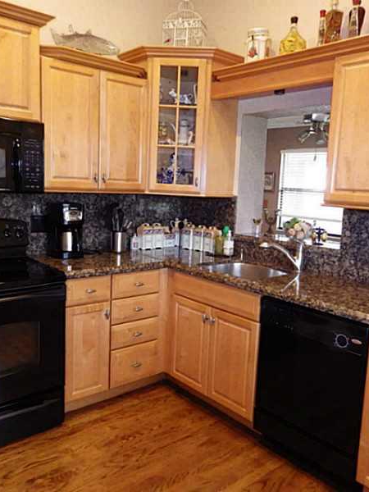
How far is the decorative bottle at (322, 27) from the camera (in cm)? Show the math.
Edges: (323, 8), (320, 45)
Actual span ≈ 20.4 cm
Apparent span = √((323 − 320)² + (45 − 8)²) = 37 px
Focal length ≈ 420 px
Distance from the camera = focal length × actual span ÷ apparent span = 420 × 20.4 ÷ 37 = 231.6 cm
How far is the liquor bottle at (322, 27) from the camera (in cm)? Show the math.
Edges: (323, 8), (320, 45)
Actual span ≈ 20.4 cm
Apparent span = √((323 − 320)² + (45 − 8)²) = 37 px
Distance from the camera = focal length × actual span ÷ apparent span = 420 × 20.4 ÷ 37 = 231.6 cm
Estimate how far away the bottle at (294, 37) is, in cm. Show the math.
Edges: (292, 15), (292, 53)
Actual span ≈ 21.8 cm
Apparent span = 53 − 15 = 38 px
Distance from the camera = focal length × actual span ÷ apparent span = 420 × 21.8 ÷ 38 = 240.9 cm
